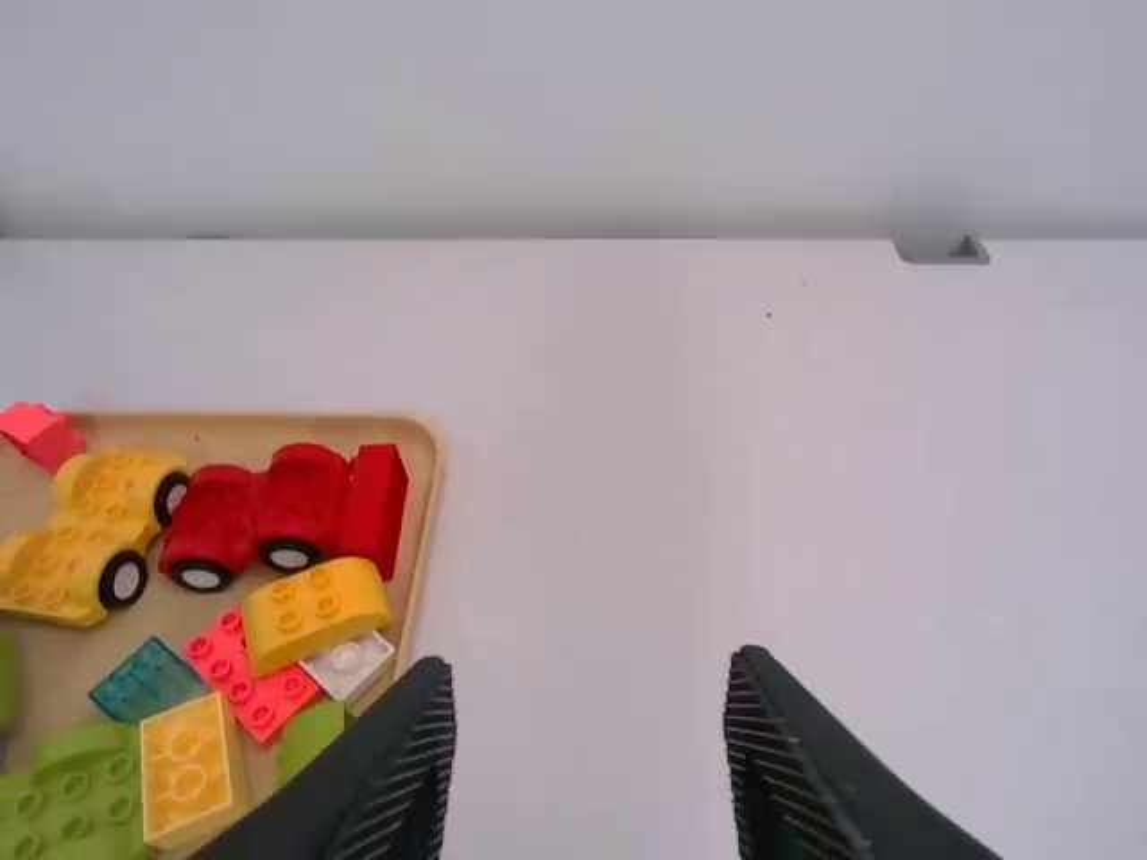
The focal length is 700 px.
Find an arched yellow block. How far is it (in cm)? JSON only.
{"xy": [318, 615], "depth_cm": 30.1}
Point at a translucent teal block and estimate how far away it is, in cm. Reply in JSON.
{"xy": [149, 681], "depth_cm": 29.1}
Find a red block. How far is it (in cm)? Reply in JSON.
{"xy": [373, 507], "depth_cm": 34.3}
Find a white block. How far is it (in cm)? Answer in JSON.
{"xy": [350, 665], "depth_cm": 30.9}
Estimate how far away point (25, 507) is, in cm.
37.9
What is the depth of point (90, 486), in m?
0.36
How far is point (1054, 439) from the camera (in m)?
0.41
